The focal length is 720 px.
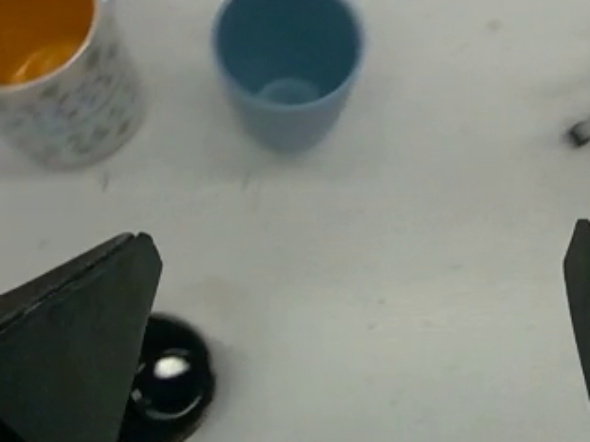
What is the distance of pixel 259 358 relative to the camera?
429 mm

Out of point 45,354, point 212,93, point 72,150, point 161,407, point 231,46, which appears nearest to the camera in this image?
point 45,354

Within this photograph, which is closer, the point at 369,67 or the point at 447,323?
the point at 447,323

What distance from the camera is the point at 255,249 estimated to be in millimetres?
445

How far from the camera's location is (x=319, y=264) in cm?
44.2

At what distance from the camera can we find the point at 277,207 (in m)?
0.45

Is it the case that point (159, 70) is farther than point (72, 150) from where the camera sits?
Yes

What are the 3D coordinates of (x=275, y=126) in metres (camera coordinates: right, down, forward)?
(-0.010, -0.051, 0.390)

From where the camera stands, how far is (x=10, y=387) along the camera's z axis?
0.333 ft

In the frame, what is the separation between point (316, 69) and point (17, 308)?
0.35 meters

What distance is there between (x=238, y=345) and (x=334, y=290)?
64mm

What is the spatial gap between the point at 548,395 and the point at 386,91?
217mm

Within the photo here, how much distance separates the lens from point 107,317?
0.14 meters

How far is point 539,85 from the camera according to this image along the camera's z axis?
47.2cm

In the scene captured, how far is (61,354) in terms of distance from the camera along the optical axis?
4.61 inches

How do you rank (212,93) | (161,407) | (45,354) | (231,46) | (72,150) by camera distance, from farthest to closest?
(212,93) → (72,150) → (231,46) → (161,407) → (45,354)

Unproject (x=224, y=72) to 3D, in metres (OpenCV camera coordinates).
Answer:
(-0.035, -0.074, 0.362)

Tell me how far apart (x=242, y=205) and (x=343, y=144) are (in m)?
0.07

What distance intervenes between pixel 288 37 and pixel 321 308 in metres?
0.16

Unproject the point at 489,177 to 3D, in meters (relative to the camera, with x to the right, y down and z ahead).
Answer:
(0.126, -0.028, 0.456)

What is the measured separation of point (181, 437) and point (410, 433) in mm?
140

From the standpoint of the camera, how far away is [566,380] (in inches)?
16.74
